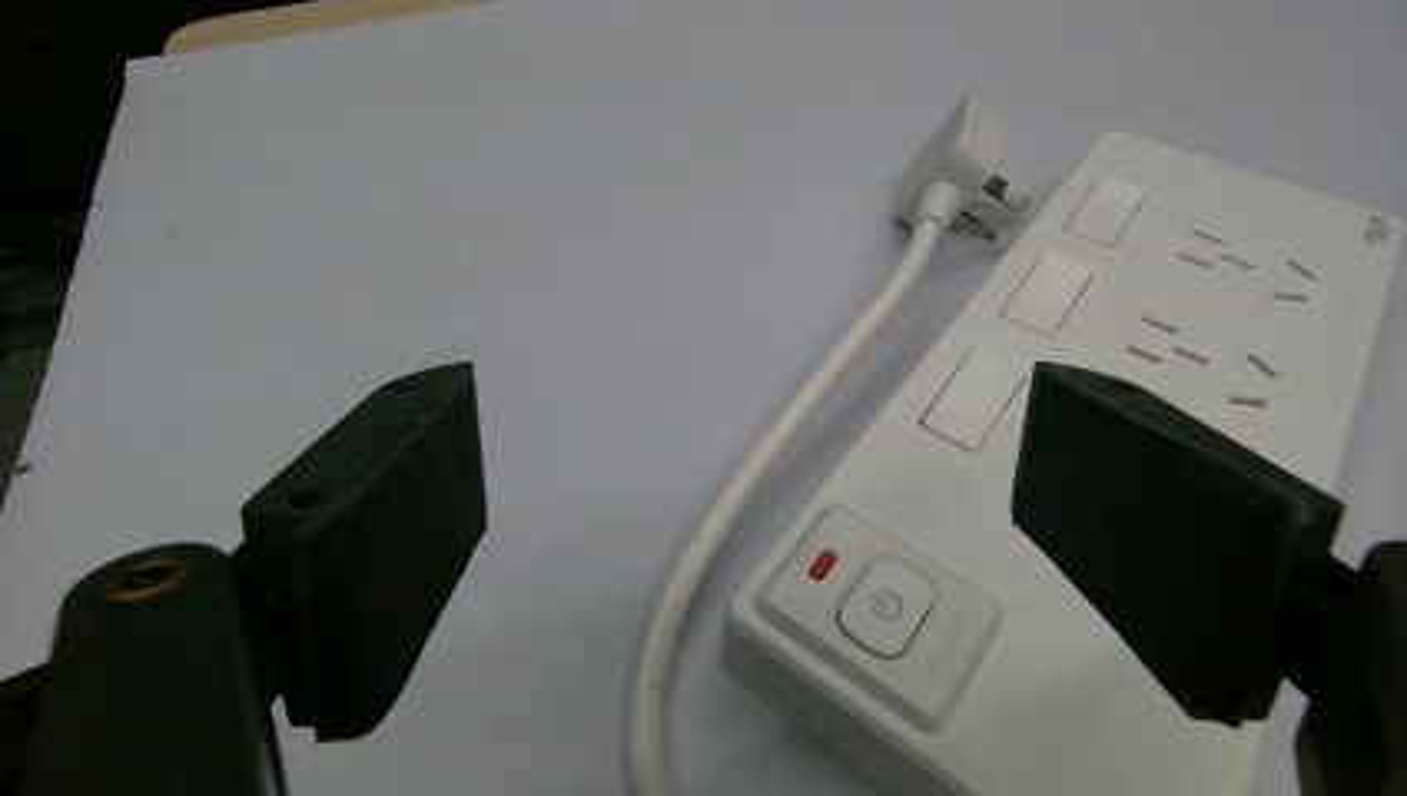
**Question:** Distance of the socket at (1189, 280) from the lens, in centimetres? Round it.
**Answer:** Roughly 19 centimetres.

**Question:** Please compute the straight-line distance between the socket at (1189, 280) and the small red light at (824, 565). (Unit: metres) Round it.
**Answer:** Somewhere around 0.13 metres.

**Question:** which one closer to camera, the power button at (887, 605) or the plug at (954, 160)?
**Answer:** The closer one is the power button.

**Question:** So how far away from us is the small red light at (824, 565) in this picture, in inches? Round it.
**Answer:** 5 inches or so.

